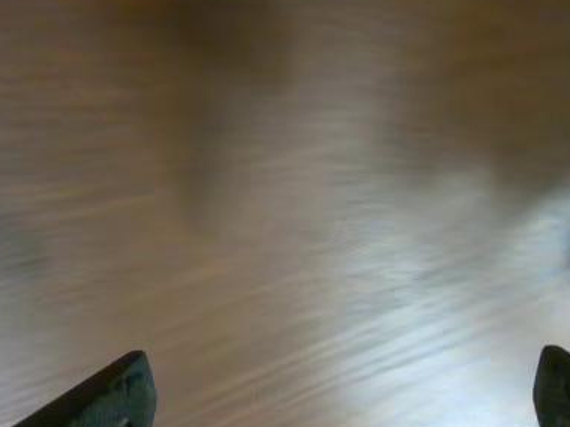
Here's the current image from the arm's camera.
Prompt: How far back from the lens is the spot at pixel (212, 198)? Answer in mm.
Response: 112mm.

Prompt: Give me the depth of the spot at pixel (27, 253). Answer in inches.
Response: 4.2in.

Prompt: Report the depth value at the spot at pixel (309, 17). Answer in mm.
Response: 96mm.

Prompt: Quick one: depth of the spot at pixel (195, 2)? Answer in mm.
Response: 88mm.

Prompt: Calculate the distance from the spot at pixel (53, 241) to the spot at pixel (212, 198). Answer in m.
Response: 0.033m.

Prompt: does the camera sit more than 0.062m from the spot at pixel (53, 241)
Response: Yep.

